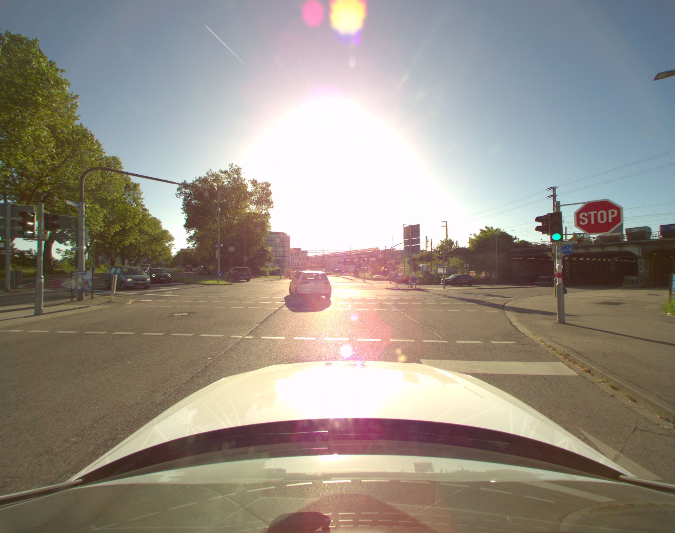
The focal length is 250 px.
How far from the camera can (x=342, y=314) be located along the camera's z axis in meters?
8.35

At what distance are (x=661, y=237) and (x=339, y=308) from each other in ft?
139

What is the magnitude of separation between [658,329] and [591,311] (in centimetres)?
281

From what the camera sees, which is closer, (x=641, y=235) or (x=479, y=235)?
(x=641, y=235)

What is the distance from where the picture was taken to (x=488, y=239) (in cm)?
4568

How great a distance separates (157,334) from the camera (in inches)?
227

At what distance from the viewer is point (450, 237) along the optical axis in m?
71.0

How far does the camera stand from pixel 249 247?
53.1 metres

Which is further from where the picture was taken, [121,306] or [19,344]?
[121,306]

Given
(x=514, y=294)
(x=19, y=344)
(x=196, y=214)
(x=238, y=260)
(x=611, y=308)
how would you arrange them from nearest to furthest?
(x=19, y=344), (x=611, y=308), (x=514, y=294), (x=196, y=214), (x=238, y=260)

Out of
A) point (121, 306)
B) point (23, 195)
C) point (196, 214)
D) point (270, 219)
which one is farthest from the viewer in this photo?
point (270, 219)

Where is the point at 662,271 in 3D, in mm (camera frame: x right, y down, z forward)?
(48402, 931, 38132)

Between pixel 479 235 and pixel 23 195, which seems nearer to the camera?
pixel 23 195

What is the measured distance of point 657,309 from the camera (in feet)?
28.3

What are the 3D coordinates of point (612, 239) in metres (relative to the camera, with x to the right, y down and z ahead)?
(36.39, -3.37, 33.98)

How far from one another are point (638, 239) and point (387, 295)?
122 feet

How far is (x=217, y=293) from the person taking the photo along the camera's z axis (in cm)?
1517

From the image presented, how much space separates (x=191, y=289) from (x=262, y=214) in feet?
108

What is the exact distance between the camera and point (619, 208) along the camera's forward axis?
6.42m

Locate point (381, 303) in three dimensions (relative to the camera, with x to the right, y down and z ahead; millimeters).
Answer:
(1793, 1700, 11429)

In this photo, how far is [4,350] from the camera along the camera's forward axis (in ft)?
15.2

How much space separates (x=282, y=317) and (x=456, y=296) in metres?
11.2

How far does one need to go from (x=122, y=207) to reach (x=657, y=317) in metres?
73.1
